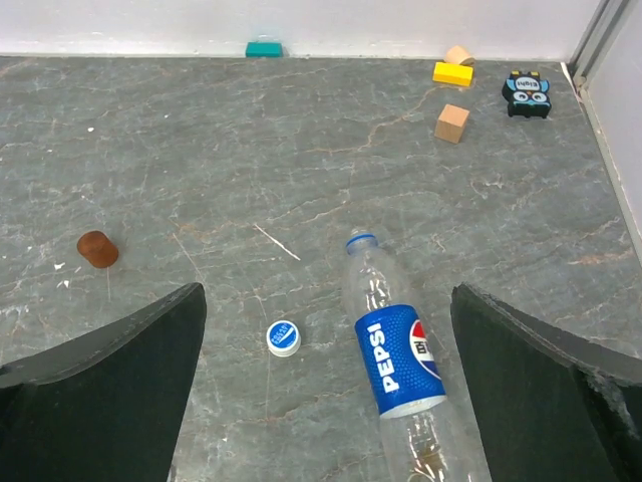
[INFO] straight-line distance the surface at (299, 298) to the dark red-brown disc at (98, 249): 0.21m
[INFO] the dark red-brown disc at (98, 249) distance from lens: 0.44m
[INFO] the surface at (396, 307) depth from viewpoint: 0.35m
